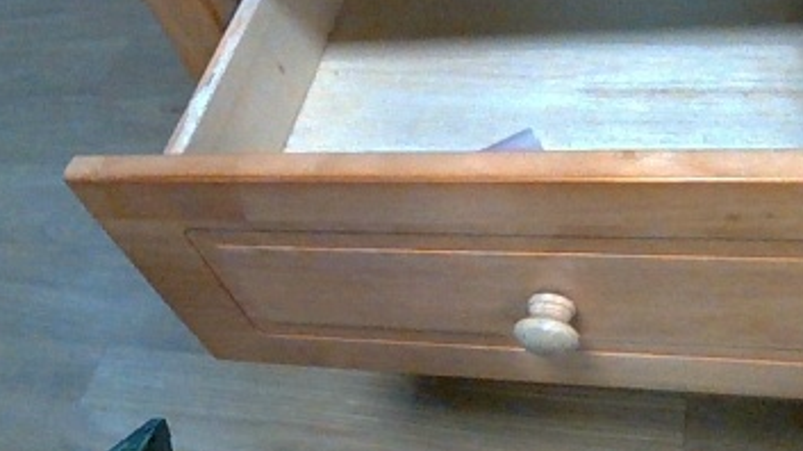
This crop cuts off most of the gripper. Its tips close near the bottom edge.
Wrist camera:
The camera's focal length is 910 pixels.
<question>Looking down the gripper's axis, how far ahead of the tips is the drawer @ (733, 151)? [cm]</question>
<answer>18.9 cm</answer>
<question>How much lateral travel brings the tool tip in line with the drawer @ (733, 151)? [cm]</question>
<answer>right: 8.1 cm</answer>
